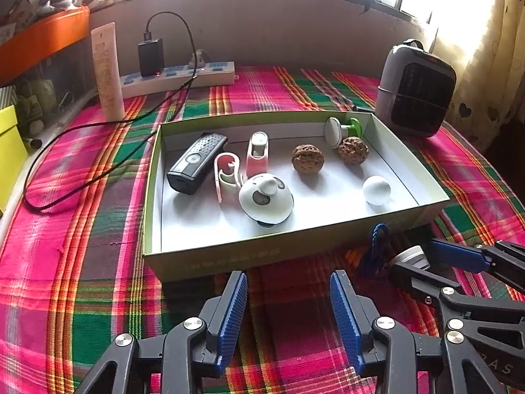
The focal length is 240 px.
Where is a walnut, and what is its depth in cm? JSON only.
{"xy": [308, 161], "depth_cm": 20.7}
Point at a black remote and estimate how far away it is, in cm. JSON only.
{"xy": [191, 169], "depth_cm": 17.6}
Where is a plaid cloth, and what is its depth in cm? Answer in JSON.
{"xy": [299, 371], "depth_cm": 11.9}
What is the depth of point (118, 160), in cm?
20.8
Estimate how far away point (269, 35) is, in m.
0.437
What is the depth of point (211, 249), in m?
0.125
